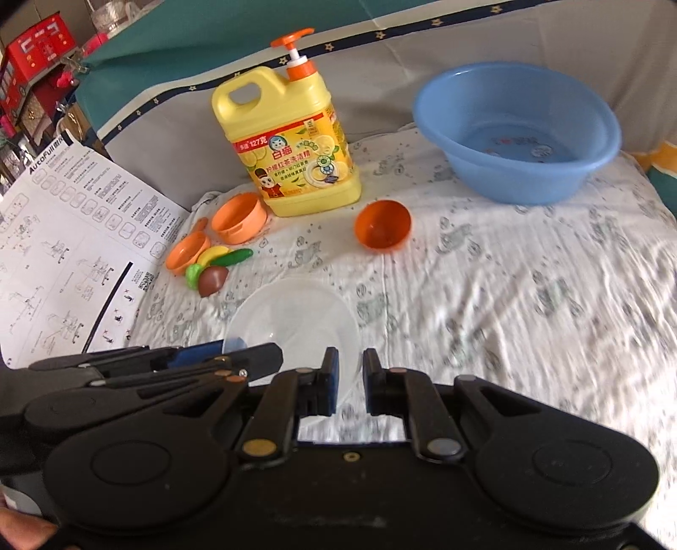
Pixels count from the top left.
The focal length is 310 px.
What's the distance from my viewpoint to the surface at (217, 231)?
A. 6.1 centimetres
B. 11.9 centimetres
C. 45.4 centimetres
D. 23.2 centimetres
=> C
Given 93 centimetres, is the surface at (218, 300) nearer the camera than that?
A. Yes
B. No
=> A
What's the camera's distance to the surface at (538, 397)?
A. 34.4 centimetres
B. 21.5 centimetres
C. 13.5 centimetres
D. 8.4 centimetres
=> B
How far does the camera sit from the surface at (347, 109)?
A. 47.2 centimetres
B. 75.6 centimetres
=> A
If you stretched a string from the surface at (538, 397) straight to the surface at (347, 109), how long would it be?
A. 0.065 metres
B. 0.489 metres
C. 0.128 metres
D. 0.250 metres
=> B
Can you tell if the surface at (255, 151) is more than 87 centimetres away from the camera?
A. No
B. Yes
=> A
